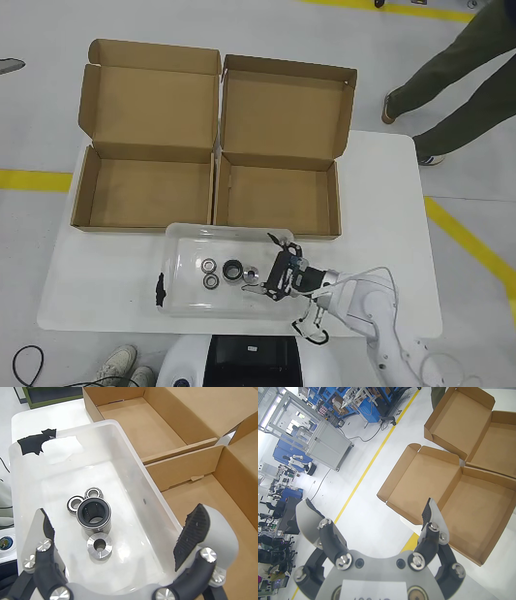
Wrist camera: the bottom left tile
Can you tell how much farther the camera is from pixel (15, 427) than from the large black-and-steel cylindrical bearing at (94, 515)? Use mm.
~135 mm
Find the depth of pixel (93, 389). Use mm.
~399 mm
Need the closer of pixel (7, 473) and pixel (76, 545) to the camera.
Pixel (76, 545)
Looking at this photo, is pixel (161, 593) or pixel (184, 461) farther from where the picture was taken?
Pixel (184, 461)
